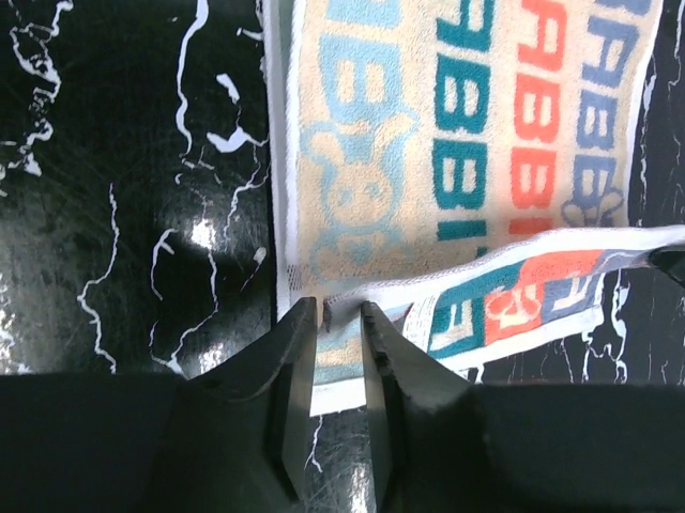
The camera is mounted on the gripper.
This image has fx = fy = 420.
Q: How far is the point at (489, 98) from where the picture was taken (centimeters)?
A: Close to 22.0 centimeters.
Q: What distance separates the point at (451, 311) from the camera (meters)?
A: Approximately 0.226 meters.
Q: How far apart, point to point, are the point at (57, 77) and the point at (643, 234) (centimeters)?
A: Estimated: 28.8 centimeters.
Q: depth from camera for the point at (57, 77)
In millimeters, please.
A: It's 136 millimeters away.
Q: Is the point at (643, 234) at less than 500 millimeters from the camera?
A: Yes.
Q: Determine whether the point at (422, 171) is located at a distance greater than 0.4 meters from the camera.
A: No.
